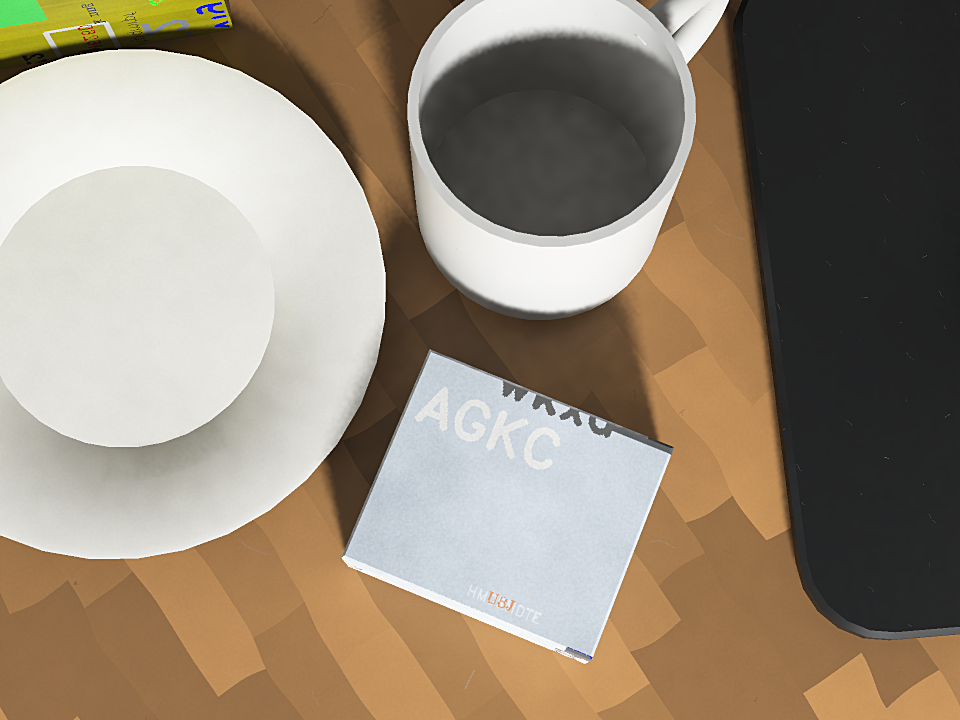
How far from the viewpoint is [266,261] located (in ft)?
1.766

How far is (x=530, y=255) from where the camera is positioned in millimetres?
466

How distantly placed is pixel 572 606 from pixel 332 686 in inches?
3.15

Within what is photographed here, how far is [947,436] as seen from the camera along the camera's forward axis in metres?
0.522

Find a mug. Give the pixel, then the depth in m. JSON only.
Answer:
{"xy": [552, 144], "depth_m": 0.547}

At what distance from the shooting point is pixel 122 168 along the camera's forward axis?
1.786 feet

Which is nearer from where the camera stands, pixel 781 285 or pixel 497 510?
pixel 497 510

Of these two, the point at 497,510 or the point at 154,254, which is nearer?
the point at 497,510

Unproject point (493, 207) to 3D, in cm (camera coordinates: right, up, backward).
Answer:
(0.4, 4.8, -54.2)

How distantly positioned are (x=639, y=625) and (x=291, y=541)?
0.109 meters

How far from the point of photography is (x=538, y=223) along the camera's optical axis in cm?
54.1

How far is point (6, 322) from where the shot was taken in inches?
21.01

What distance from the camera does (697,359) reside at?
53.7cm

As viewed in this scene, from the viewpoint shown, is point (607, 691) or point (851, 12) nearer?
point (607, 691)

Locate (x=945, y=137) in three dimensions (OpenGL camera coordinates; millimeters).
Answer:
(148, 71, -542)

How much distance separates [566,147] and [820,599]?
16.2cm

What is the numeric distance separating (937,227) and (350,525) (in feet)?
0.675

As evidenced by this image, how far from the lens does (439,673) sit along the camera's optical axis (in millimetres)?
516
